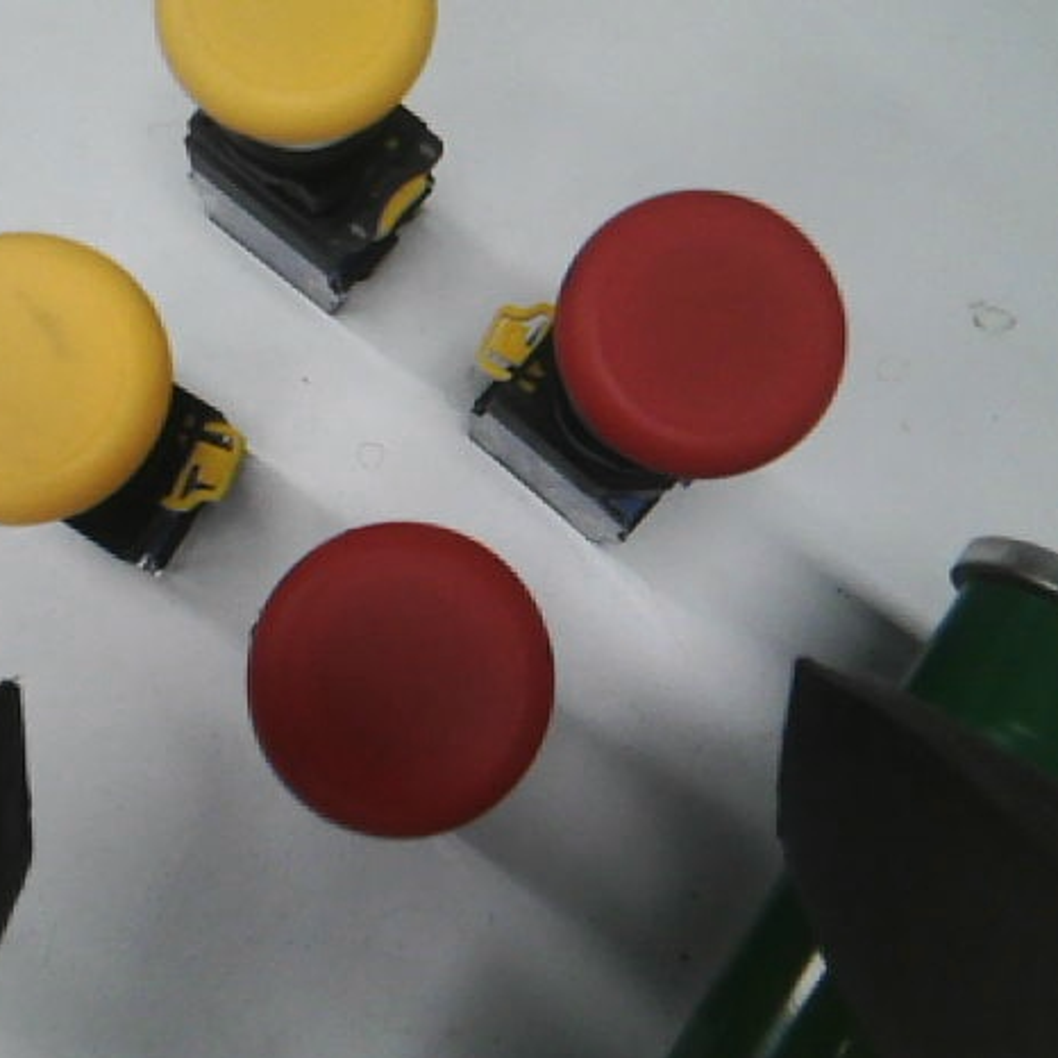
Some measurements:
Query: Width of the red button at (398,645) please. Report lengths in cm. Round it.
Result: about 4 centimeters
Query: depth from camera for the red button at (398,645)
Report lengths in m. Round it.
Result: about 0.14 meters
